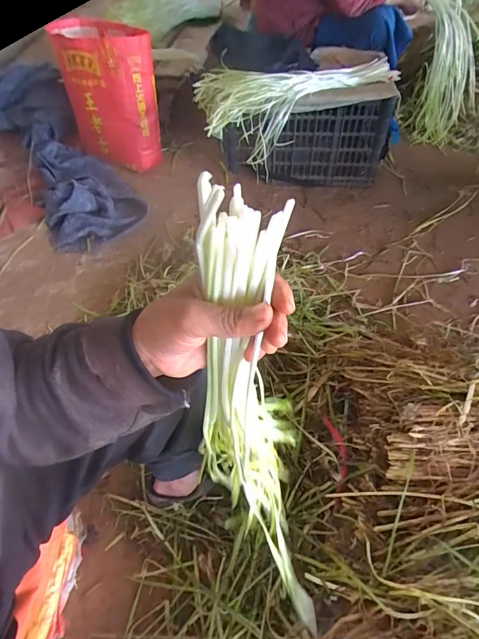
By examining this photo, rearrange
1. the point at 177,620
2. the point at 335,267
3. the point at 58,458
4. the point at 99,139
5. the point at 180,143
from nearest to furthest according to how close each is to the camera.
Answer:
the point at 58,458 < the point at 177,620 < the point at 335,267 < the point at 99,139 < the point at 180,143

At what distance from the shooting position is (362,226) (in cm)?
118.6

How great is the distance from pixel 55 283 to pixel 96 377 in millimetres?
914

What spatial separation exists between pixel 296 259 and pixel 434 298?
1.257 feet

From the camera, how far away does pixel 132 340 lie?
279 millimetres

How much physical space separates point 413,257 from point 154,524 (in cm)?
95.2

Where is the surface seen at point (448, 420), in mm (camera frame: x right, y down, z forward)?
(326, 157, 600)

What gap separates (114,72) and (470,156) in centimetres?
128.1

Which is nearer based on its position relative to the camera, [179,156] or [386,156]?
[386,156]

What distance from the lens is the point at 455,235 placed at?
116.7 cm

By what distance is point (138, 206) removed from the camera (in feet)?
4.136

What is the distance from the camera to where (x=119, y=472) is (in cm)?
79.7

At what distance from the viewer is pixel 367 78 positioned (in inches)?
43.48

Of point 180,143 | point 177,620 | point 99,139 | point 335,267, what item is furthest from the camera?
point 180,143

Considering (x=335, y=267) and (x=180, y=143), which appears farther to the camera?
(x=180, y=143)

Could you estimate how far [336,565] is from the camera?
57.2 cm

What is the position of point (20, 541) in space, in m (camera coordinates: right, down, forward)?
(-0.254, 0.257, 0.445)

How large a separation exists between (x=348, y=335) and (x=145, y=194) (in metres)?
0.978

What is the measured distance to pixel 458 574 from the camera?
50.9cm

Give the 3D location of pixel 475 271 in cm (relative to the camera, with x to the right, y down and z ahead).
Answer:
(67.3, -13.7, 109.4)

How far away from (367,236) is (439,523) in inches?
32.51

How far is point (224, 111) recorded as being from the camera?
106.4cm

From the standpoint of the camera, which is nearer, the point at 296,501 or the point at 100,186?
the point at 296,501
